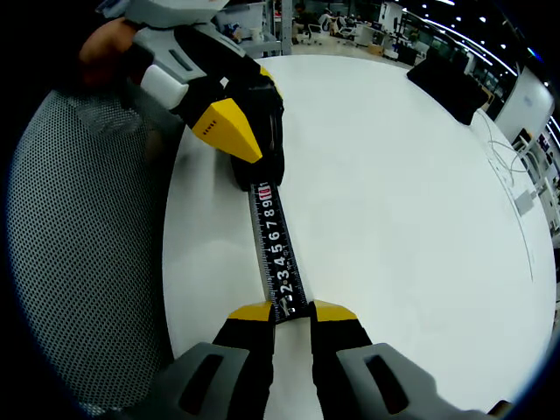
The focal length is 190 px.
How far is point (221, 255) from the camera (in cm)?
14.3
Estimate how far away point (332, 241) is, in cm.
14.6
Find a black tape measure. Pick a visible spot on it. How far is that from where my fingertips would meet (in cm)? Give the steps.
Where the fingertips would meet: at (291, 300), depth ≈ 12.5 cm
Black tape measure: at (283, 284), depth ≈ 12.3 cm
Ahead = object depth - fingertip depth = 12.3 - 12.5 = -0.2 cm
Right of the fingertips ≈ -0.6 cm
Down from the fingertips ≈ -1.4 cm
Straight-line distance = √(ahead² + right² + down²) = √((-0.2)² + (-0.6)² + (-1.4)²) = 1.5 cm
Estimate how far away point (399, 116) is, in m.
0.231
